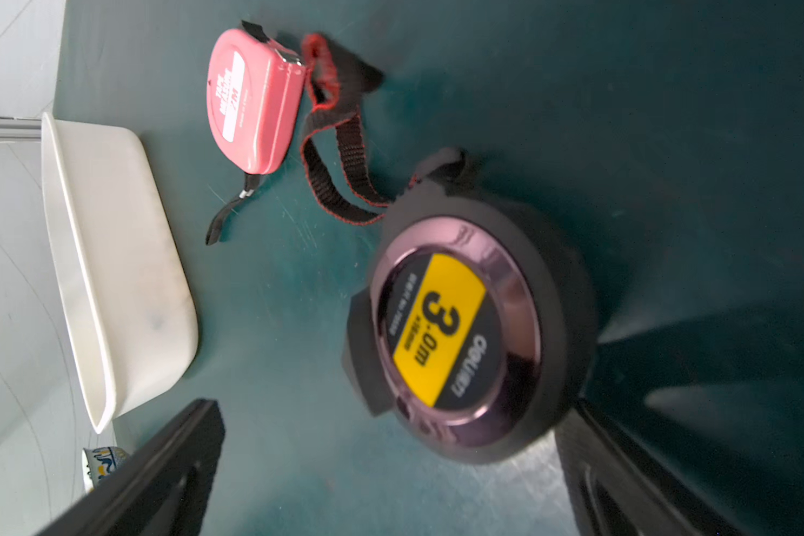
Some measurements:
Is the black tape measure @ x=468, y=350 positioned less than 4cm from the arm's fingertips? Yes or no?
yes

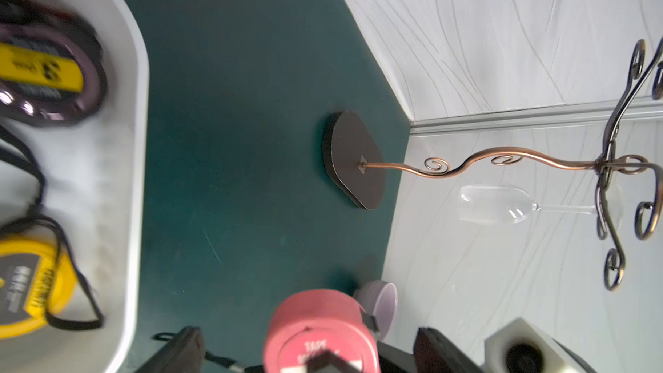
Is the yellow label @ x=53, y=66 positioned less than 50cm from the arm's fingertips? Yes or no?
yes

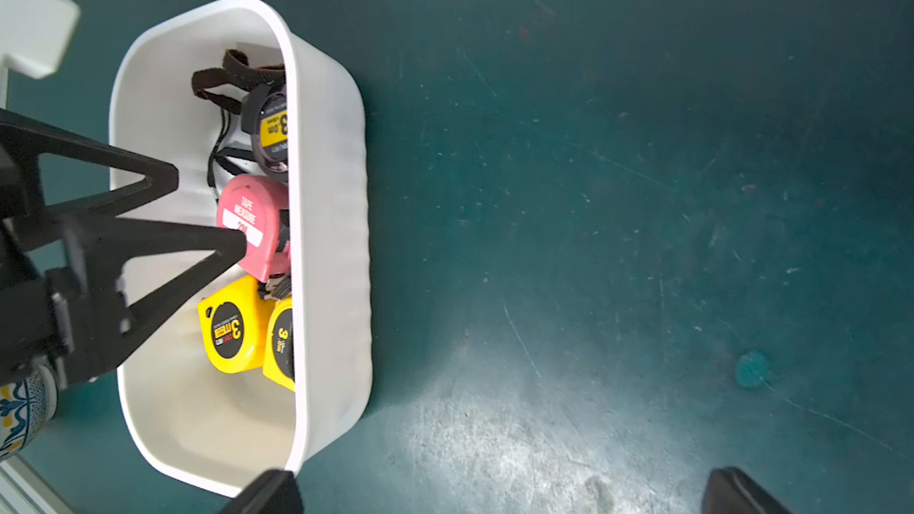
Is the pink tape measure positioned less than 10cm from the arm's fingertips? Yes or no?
no

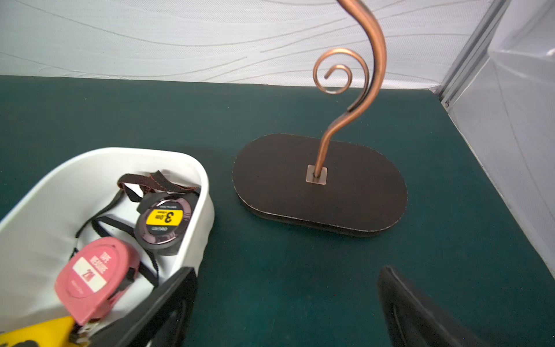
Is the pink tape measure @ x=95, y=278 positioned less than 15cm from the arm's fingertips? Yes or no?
no

